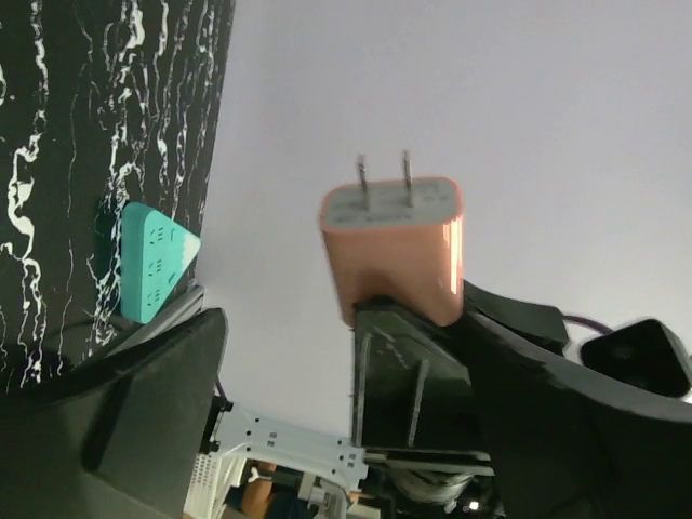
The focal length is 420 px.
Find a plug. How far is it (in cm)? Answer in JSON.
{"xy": [395, 254], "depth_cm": 12.3}
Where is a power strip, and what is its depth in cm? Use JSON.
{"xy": [151, 265], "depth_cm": 49.6}
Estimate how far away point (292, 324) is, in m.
0.827
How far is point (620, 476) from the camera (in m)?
0.063
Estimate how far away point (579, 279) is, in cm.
76.3
